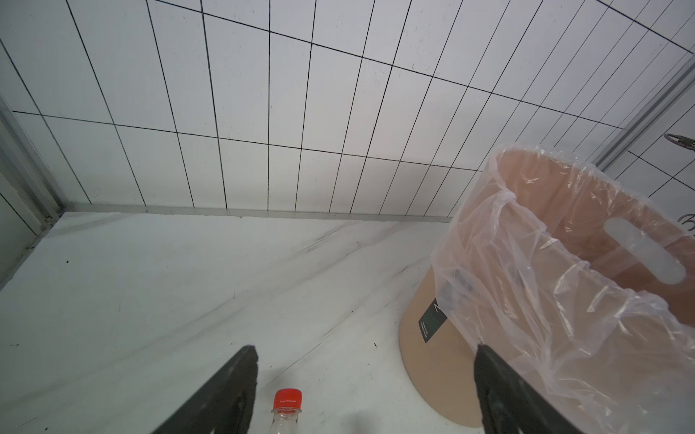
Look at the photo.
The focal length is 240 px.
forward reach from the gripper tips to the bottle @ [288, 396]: 3.5 in
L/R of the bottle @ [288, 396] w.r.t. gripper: left
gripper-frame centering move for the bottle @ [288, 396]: left by 2.8 in, then down by 7.6 in
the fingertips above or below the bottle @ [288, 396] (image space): above
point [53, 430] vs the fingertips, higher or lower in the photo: lower
